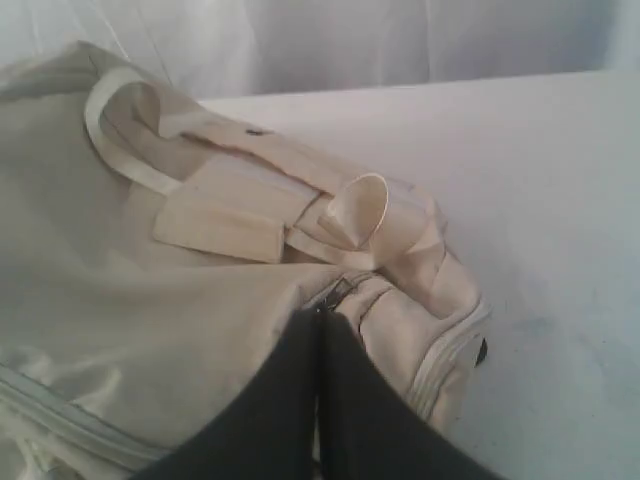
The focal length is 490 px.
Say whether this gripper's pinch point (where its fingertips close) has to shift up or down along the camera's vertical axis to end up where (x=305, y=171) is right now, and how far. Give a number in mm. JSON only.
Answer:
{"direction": "up", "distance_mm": 74}

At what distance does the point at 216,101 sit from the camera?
0.675 meters

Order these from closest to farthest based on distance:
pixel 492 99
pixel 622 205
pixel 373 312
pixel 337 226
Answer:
pixel 373 312 → pixel 337 226 → pixel 622 205 → pixel 492 99

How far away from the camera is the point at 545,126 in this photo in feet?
1.791

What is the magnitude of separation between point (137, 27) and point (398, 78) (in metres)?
0.384

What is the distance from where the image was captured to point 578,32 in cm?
64.7

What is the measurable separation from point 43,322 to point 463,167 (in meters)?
0.407

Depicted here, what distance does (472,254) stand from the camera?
453 millimetres

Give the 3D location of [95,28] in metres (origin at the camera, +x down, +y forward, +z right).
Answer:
(-0.280, 0.734, -0.330)

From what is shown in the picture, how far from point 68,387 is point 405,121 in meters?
0.450

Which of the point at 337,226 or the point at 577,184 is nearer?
the point at 337,226

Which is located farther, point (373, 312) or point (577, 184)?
point (577, 184)

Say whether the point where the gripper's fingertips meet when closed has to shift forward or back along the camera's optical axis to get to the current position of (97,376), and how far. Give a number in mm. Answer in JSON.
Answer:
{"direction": "forward", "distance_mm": 152}

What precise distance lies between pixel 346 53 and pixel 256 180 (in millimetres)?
347

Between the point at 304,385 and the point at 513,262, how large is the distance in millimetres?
398

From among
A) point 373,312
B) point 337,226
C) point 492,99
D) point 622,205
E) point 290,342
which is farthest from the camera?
point 492,99

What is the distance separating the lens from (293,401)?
78 mm

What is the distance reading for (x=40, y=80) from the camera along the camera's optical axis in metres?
0.423

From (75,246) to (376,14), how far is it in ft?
1.576

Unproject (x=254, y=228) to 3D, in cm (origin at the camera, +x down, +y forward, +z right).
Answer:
(0.8, 38.7, -5.1)

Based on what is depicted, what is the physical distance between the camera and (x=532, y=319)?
0.404m

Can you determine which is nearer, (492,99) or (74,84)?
(74,84)

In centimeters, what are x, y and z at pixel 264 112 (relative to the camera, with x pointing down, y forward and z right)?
(-13.7, 63.9, -7.1)

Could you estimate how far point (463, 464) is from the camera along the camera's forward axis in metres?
0.063

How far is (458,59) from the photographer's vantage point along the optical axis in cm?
68.3

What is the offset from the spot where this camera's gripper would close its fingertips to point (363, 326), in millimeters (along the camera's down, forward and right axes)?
(26, 141, 24)

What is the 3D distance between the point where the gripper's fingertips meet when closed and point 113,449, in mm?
181
